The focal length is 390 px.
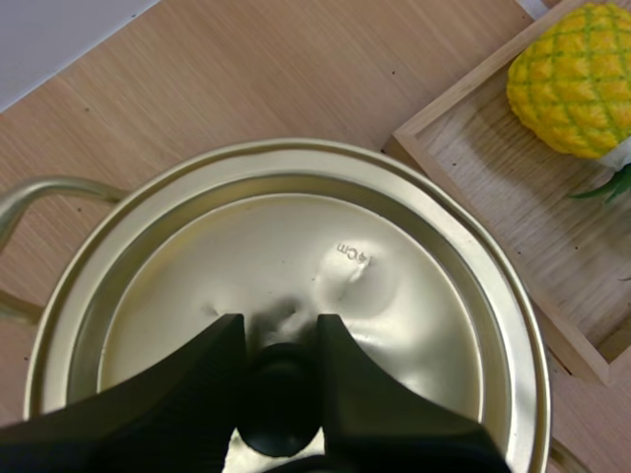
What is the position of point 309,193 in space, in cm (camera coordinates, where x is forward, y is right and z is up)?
(14.0, -0.5, 1.5)

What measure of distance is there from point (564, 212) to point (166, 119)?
0.224 metres

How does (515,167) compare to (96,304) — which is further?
(515,167)

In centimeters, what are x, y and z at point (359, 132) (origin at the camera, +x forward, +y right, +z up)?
(21.5, 2.1, 5.8)

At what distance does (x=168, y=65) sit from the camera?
0.215 meters

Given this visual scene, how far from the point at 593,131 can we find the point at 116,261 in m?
0.201

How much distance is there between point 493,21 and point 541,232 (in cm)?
12.9

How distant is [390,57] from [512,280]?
0.150 metres

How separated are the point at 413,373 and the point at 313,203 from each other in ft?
0.228

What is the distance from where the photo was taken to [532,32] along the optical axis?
20.1 cm

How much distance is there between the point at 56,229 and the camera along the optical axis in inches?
7.96

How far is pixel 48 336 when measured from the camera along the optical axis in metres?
0.126

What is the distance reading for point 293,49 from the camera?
21.9 centimetres

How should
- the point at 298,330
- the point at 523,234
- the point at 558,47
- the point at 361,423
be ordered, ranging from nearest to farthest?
1. the point at 361,423
2. the point at 298,330
3. the point at 558,47
4. the point at 523,234

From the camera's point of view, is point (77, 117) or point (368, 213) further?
point (77, 117)

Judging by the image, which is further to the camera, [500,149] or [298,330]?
[500,149]

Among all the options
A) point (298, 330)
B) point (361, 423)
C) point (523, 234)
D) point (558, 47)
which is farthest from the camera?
point (523, 234)

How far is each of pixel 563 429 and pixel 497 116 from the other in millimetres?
172

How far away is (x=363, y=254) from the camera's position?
138 millimetres

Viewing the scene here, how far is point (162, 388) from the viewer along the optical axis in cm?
7.4

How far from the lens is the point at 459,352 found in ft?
0.441

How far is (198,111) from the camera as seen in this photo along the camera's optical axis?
21.3cm

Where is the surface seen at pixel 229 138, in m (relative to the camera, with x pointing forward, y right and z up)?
(0.212, -0.052, 0.054)
